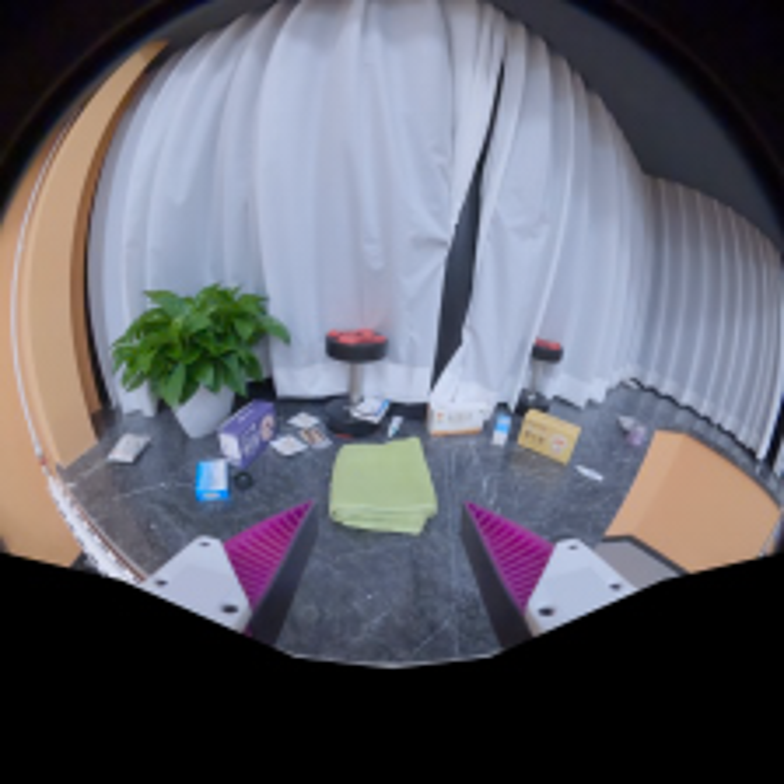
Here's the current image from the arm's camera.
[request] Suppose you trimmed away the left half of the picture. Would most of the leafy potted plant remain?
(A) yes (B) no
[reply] (B) no
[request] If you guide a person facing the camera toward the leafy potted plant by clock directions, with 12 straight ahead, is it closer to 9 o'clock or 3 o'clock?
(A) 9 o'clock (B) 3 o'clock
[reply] (B) 3 o'clock
